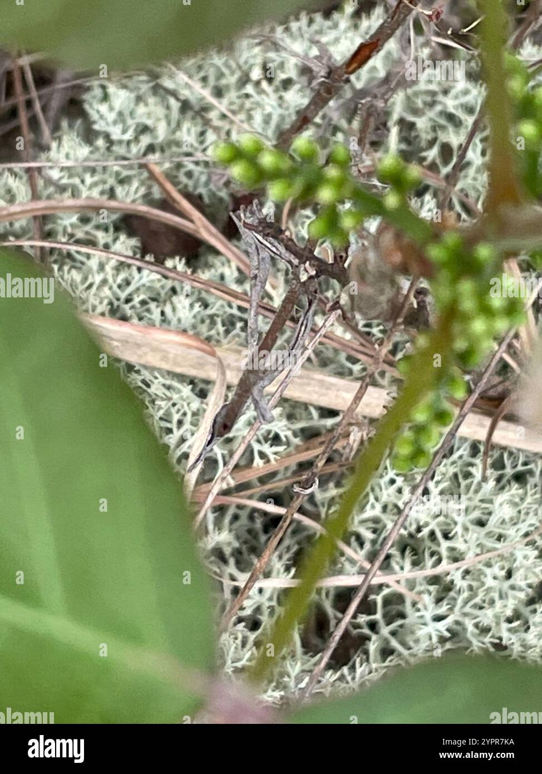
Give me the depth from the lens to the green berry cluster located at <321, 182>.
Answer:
Relative to the camera, the green berry cluster located at <321, 182> sits at a depth of 20.4 cm.
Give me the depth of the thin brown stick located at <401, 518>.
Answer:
Relative to the camera, the thin brown stick located at <401, 518> sits at a depth of 32.4 cm.
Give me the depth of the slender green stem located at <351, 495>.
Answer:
Relative to the camera, the slender green stem located at <351, 495> sits at a depth of 19.0 cm.
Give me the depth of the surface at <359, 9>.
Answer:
Relative to the camera, the surface at <359, 9> sits at a depth of 41.4 cm.
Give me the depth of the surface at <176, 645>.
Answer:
Relative to the camera, the surface at <176, 645> sits at a depth of 17.6 cm.
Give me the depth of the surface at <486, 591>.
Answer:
Relative to the camera, the surface at <486, 591> sits at a depth of 39.6 cm.
